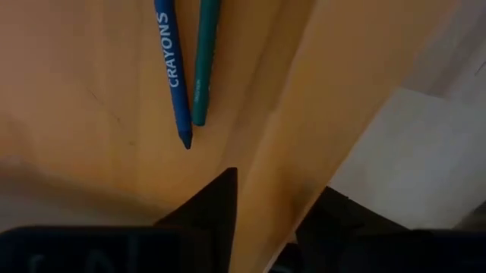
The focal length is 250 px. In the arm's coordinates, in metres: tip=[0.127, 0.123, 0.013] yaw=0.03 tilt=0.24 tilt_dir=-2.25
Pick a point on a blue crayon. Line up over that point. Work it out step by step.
Blue crayon: pixel (179, 83)
Spot straight below the gripper: (271, 147)
Gap right in the picture ≈ -0.043 m
Gap up in the picture ≈ 0.037 m
Picture right, in the arm's axes = (cos(yaw), sin(yaw)) = (cos(0.03), sin(0.03)) = (1.000, 0.030)
Picture up, in the arm's axes = (-sin(yaw), cos(yaw)) = (-0.030, 1.000)
Move = gap right * picture right + gap up * picture up = -0.043 * (1.000, 0.030) + 0.037 * (-0.030, 1.000) = (-0.044, 0.036) m
Goal = tip + move = (0.127, 0.123) + (-0.044, 0.036) = (0.083, 0.159) m
Length of the move = sqrt((-0.044)^2 + 0.036^2) = 0.057 m
Lined up before moving (within 0.02 m)? 0.057 >= 0.02, so no
